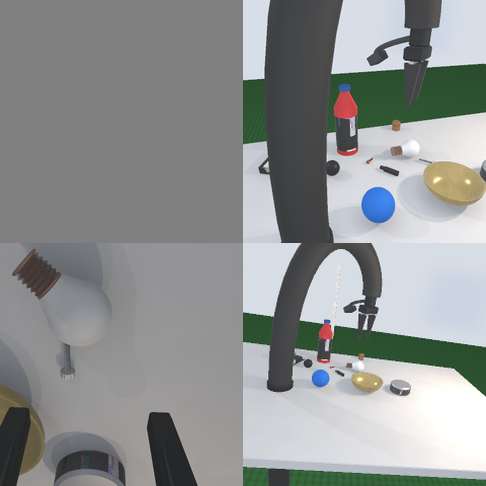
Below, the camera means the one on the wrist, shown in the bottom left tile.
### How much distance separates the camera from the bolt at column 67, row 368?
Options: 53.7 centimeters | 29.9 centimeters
29.9 centimeters

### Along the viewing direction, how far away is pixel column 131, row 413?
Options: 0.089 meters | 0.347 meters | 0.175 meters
0.347 meters

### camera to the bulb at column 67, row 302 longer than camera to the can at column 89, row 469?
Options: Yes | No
No

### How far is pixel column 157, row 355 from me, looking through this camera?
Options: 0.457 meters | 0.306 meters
0.306 meters

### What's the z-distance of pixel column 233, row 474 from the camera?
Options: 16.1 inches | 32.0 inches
16.1 inches

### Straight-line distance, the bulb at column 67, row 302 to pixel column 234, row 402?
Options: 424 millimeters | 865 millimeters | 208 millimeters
208 millimeters

